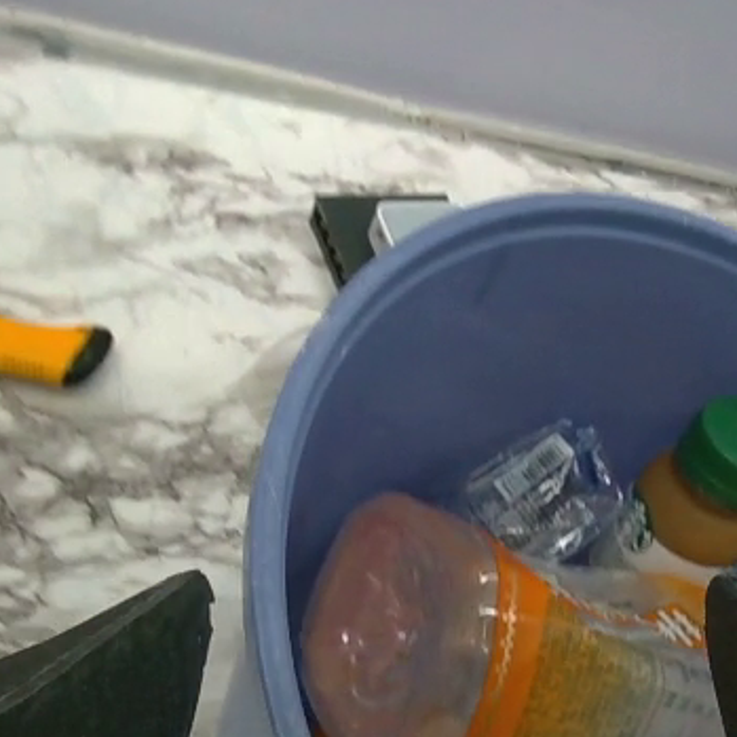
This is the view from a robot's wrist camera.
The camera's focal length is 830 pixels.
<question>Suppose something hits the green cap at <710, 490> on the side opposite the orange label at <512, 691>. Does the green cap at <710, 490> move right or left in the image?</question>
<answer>Left</answer>
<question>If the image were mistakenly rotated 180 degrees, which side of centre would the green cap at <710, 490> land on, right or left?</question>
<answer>Left</answer>
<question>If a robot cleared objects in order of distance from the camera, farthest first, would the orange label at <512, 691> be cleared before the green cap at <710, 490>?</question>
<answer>No</answer>
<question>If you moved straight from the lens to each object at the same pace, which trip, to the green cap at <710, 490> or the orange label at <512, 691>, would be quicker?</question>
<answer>The orange label</answer>
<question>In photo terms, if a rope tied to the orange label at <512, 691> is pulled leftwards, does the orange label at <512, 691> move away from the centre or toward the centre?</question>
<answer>Toward the centre</answer>
